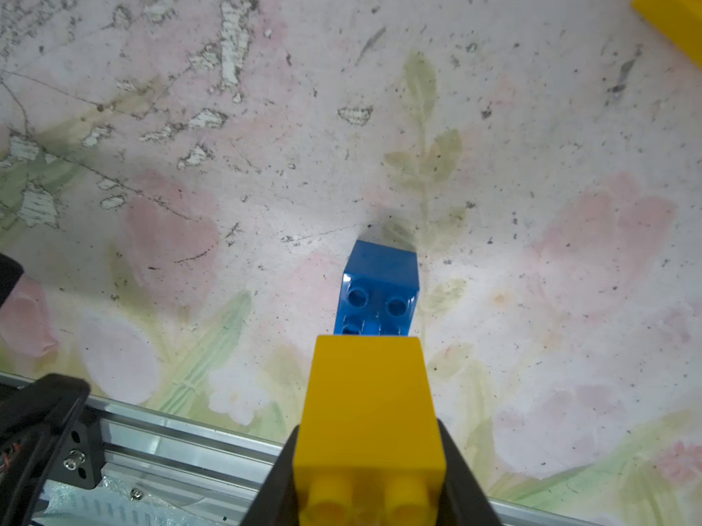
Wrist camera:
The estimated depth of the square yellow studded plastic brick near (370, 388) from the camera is 84 mm.
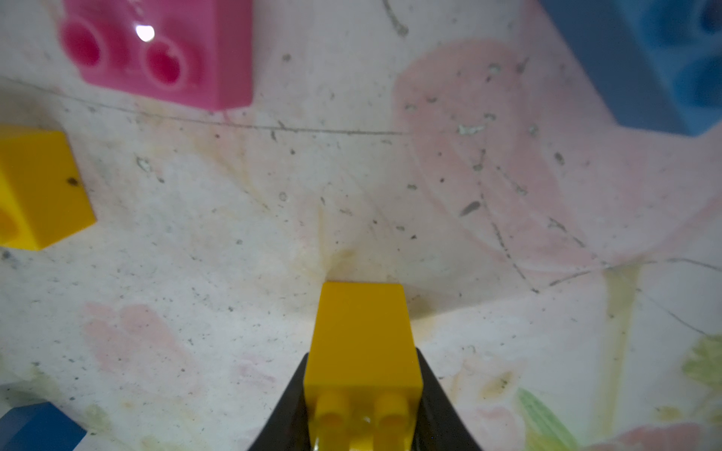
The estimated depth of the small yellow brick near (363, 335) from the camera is 80 mm.
